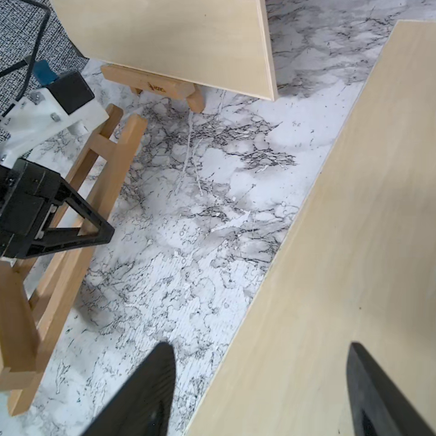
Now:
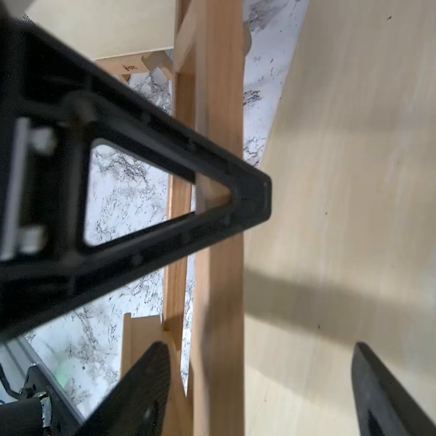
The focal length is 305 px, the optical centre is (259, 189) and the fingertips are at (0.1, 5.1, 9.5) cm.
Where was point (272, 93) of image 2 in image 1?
[310, 163]
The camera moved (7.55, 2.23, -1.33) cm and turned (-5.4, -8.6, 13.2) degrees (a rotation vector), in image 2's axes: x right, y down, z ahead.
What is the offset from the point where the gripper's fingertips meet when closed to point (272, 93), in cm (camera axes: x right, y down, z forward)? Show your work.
In image 1: (310, 163)
Lens distortion: small
With the camera's turn undone = (310, 163) rotated by (5.4, 8.6, -13.2) degrees = (348, 115)
Disparity in x = 348 - 272 = 76 px
Pixels from centre = 348 - 259 = 89 px
Depth = (focal length * move right - pixels from centre * move ahead) / disparity = (305 * 7.55 - 89 * (-1.33)) / 76 = (2302.75 - (-118.37)) / 76 = 2421.12 / 76 = 31.9 cm
Right of the camera ~ 1.4 cm
Down from the camera ~ -9.3 cm
Offset = (right, down, depth) - fingertips = (1.4, -9.3, 31.9) - (0.1, 5.1, 9.5) = (1.3, -14.4, 22.4) cm
Between the fingers? no
